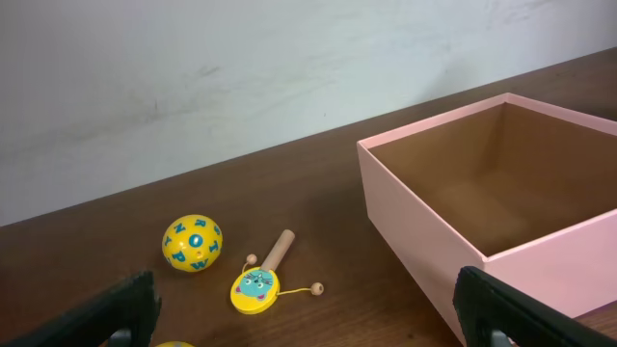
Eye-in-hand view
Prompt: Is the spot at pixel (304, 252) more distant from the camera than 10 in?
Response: Yes

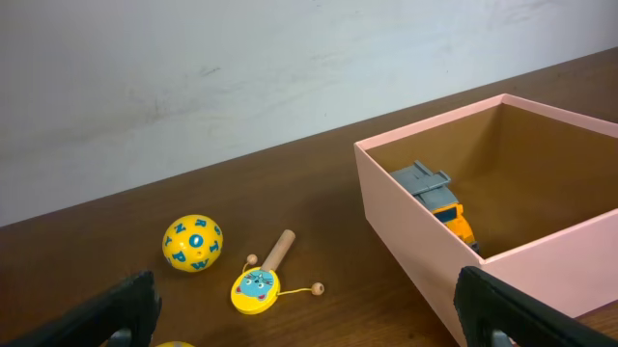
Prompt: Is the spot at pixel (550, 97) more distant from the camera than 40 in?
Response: No

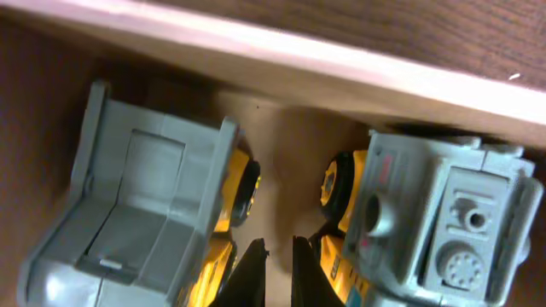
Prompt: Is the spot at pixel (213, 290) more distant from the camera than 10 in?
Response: No

